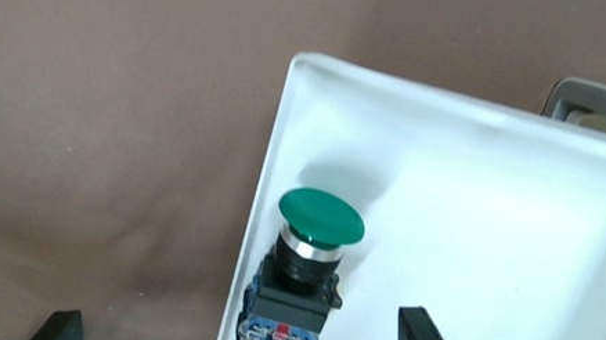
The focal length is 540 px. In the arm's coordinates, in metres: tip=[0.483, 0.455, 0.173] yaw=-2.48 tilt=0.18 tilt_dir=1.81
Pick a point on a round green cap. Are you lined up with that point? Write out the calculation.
Round green cap: at (317, 214)
Going straight down, the gripper lands at: (275, 144)
Offset right in the image ≈ 0.024 m
Offset up in the image ≈ -0.001 m
Image right, in the arm's axes = (cos(yaw), sin(yaw)) = (cos(-2.48), sin(-2.48)) = (-0.789, -0.614)
Image up, in the arm's axes = (-sin(yaw), cos(yaw)) = (0.614, -0.789)
Move = offset right × image right + offset up × image up = 0.024 × (-0.789, -0.614) + (-0.001) × (0.614, -0.789) = (-0.020, -0.014) m
Target = tip + move = (0.483, 0.455) + (-0.020, -0.014) = (0.463, 0.441) m
Distance to move = √((-0.020)² + (-0.014)²) = 0.024 m
Lined up (within 0.02 m)? 0.024 ≥ 0.02, so no
